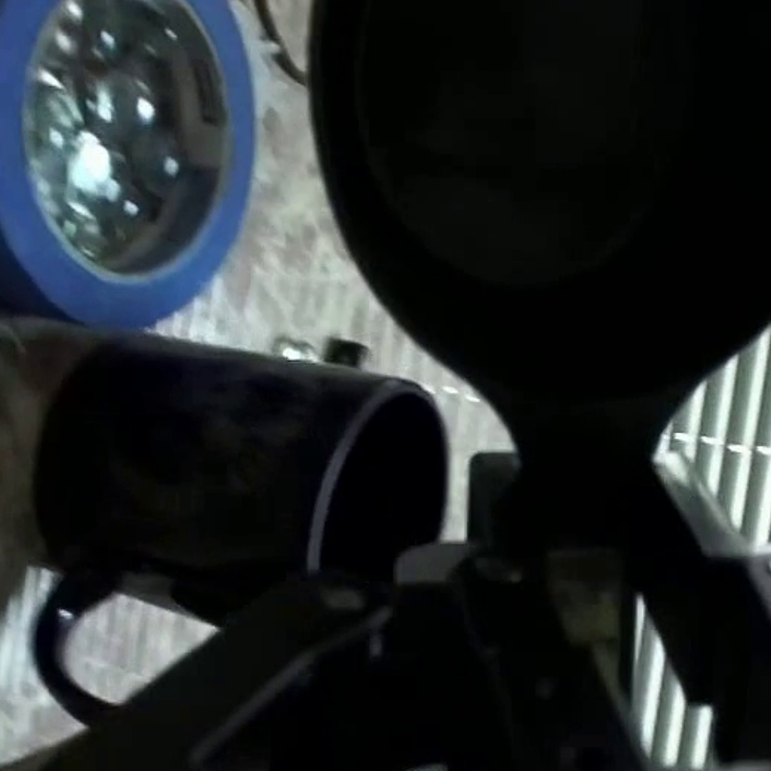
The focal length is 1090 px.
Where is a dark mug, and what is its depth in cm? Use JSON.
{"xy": [240, 472], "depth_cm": 27.9}
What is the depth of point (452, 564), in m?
0.141
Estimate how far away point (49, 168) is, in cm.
28.1
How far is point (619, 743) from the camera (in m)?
0.090
